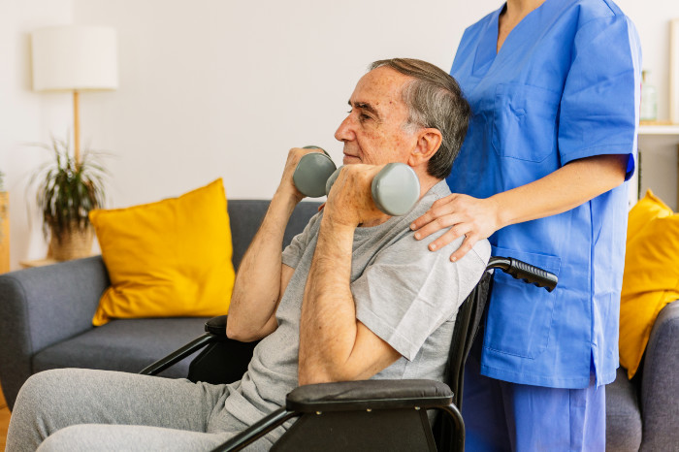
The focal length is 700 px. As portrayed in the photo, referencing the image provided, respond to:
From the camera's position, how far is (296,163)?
5.07ft

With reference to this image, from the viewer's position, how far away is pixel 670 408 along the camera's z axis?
196cm

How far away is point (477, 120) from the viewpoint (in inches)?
56.4

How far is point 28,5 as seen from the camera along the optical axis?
11.4 feet

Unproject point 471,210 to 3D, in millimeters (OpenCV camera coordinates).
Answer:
(232, -26, 1228)

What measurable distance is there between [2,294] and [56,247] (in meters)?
0.87

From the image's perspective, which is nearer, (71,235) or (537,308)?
(537,308)

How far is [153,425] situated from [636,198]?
6.97 feet

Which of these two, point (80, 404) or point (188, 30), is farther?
point (188, 30)

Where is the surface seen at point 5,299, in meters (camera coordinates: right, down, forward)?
(-1.15, 0.25, 2.41)

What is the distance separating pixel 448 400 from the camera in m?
1.10

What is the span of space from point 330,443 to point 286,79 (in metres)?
2.36

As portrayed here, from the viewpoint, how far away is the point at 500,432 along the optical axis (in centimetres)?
146

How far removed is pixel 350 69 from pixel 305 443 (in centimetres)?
227

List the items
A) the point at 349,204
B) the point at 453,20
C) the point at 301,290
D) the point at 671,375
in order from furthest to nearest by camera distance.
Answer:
the point at 453,20 > the point at 671,375 > the point at 301,290 > the point at 349,204

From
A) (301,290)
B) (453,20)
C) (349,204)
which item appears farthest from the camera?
(453,20)

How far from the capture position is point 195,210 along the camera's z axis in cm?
283

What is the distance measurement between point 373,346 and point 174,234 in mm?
1783

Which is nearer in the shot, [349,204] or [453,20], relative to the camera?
[349,204]

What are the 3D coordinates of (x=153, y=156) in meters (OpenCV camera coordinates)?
(-0.93, -0.35, 3.53)

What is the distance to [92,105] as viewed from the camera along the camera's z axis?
3641mm

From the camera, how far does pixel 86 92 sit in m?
3.64

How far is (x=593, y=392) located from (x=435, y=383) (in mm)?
415
